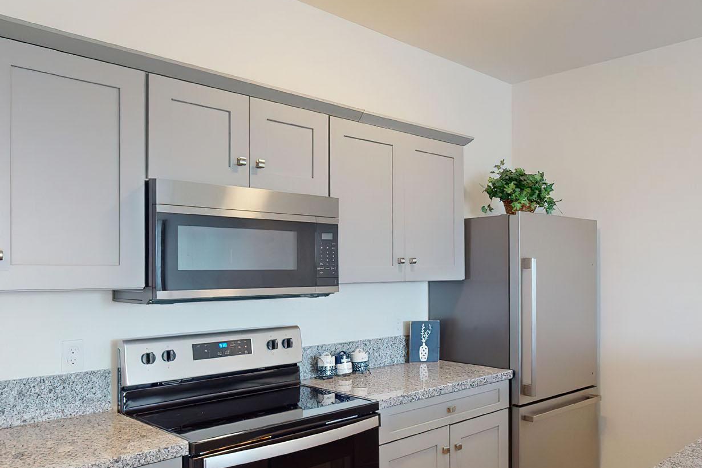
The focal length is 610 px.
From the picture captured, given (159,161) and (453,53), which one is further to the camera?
(453,53)

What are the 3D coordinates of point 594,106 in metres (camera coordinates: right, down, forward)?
(1.46, -0.77, 3.46)

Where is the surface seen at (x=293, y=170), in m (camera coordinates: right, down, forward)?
(-0.21, -0.25, 2.59)

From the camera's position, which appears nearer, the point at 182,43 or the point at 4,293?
the point at 4,293

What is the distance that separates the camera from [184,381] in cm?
249

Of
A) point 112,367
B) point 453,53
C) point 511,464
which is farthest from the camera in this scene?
point 453,53

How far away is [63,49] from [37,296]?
0.83 m

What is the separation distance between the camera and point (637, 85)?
3.25m

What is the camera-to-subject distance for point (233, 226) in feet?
7.79

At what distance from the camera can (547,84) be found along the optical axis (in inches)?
148

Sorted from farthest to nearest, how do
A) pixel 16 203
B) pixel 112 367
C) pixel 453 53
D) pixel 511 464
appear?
pixel 453 53, pixel 511 464, pixel 112 367, pixel 16 203

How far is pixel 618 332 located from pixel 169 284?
7.88ft

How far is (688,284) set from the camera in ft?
9.71

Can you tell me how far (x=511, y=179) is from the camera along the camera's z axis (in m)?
3.26

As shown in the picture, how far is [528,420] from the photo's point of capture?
2.89 meters

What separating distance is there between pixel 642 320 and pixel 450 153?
143cm

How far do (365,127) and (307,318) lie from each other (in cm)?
93

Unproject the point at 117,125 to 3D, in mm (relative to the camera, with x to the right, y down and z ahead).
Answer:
(-725, -346, 2193)

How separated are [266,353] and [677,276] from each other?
7.04ft

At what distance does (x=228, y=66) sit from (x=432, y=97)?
1.24 m

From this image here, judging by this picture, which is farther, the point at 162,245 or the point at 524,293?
the point at 524,293

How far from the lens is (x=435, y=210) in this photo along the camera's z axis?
3.08 m

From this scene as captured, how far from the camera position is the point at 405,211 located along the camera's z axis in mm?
2955
